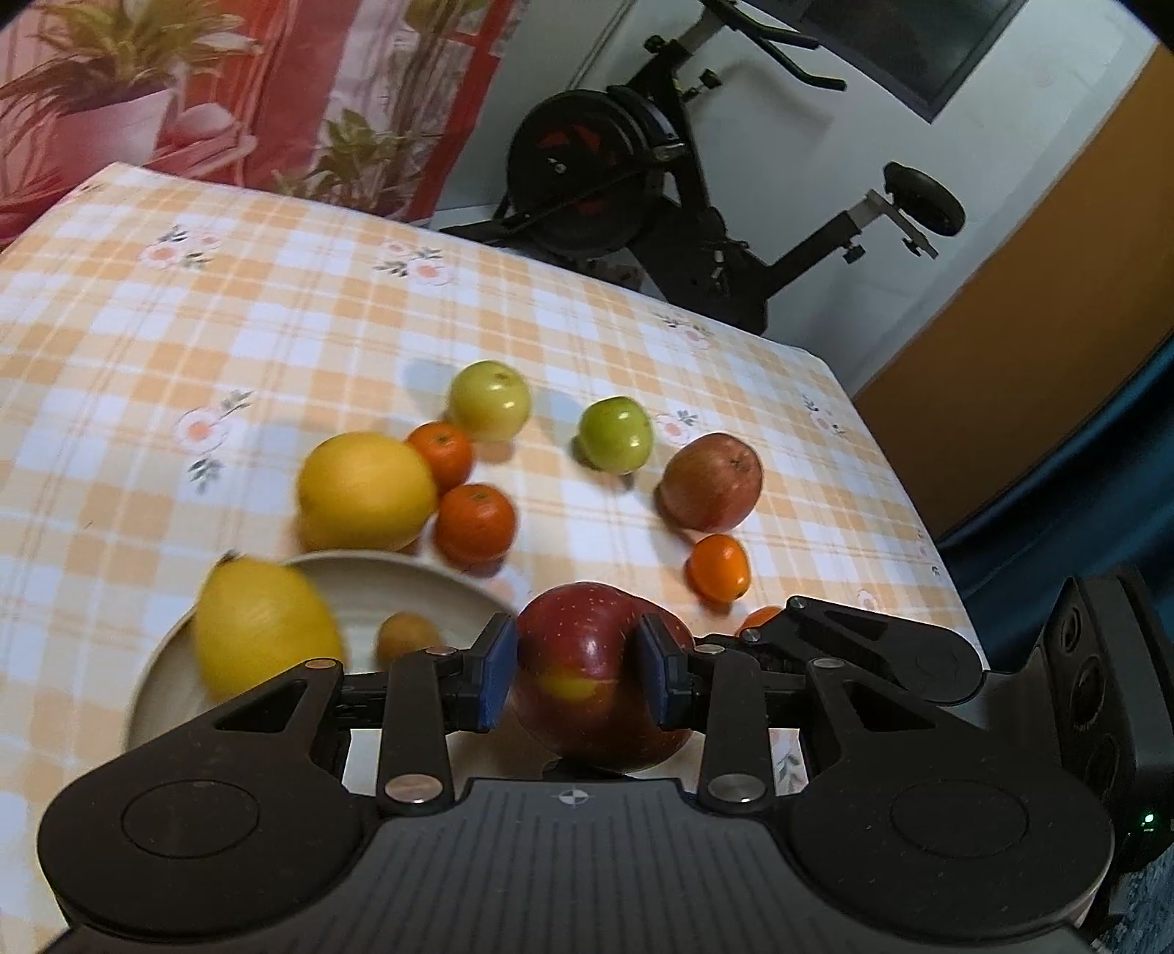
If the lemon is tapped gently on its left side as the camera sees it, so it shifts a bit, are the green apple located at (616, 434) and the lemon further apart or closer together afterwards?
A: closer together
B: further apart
A
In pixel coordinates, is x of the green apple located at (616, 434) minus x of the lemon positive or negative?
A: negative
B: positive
B
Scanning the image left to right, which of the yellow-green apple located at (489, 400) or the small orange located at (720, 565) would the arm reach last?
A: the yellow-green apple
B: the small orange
B
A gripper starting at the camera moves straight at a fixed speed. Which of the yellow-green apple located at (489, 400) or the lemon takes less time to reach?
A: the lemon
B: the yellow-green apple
A
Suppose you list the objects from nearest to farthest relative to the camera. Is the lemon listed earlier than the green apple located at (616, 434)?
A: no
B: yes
B
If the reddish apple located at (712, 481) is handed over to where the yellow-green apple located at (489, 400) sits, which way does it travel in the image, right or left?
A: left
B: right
A
